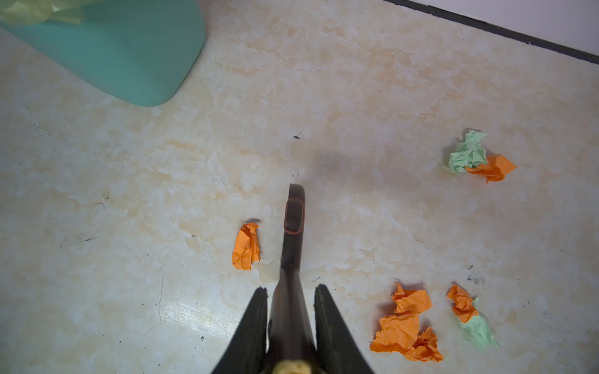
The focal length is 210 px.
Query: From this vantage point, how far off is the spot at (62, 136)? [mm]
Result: 324 millimetres.
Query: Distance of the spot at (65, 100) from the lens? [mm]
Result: 335 millimetres.
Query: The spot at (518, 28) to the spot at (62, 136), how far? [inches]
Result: 32.7 inches.
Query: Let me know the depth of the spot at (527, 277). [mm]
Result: 306 millimetres.
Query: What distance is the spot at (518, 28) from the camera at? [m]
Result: 0.409 metres.
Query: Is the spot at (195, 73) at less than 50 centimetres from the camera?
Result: Yep.
